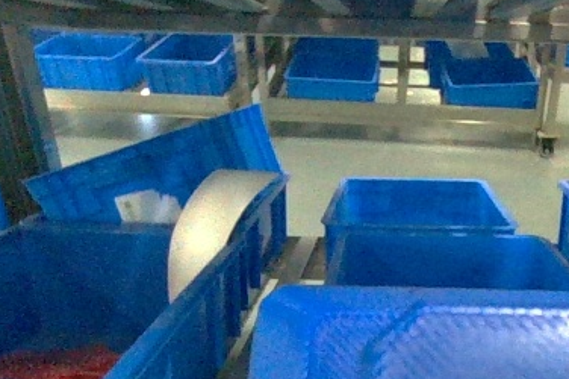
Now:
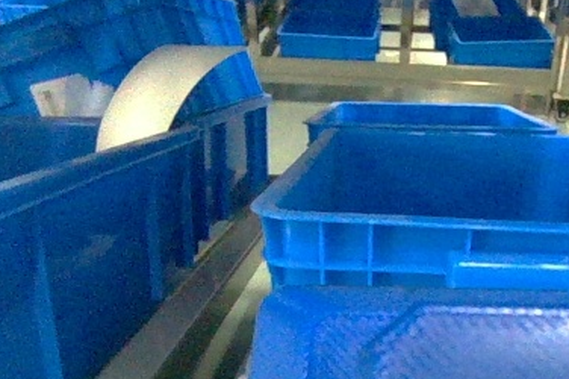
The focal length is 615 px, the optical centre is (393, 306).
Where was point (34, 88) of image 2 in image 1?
[117, 199]
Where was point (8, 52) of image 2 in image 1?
[100, 176]
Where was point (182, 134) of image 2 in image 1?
[236, 246]
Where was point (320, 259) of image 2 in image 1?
hidden
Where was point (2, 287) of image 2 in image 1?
out of view
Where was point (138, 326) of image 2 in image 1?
out of view
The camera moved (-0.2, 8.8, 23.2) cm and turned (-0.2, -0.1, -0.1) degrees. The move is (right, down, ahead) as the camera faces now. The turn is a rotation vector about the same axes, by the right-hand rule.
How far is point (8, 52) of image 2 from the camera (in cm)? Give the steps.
In image 1: (100, 176)
Lens distortion: small
Corrected for the turn = (100, 176) rotated by (0.2, 0.1, 0.1) degrees = (101, 173)
Shift in y = 173 - 52 = 121 px
Pixels from centre = 173 - 306 = -133 px
Depth = (focal length × move down - pixels from centre × move ahead) / shift = (615 × 8.8 - (-133) × 23.2) / 121 = (5412 - (-3085.6)) / 121 = 8497.6 / 121 = 70.2 cm
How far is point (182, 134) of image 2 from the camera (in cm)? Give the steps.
In image 1: (236, 246)
Lens distortion: small
Corrected for the turn = (236, 246) rotated by (0.2, 0.1, 0.1) degrees = (237, 244)
Shift in y = 244 - 134 = 110 px
Pixels from centre = 244 - 306 = -62 px
Depth = (focal length × move down - pixels from centre × move ahead) / shift = (615 × 8.8 - (-62) × 23.2) / 110 = (5412 - (-1438.4)) / 110 = 6850.4 / 110 = 62.3 cm
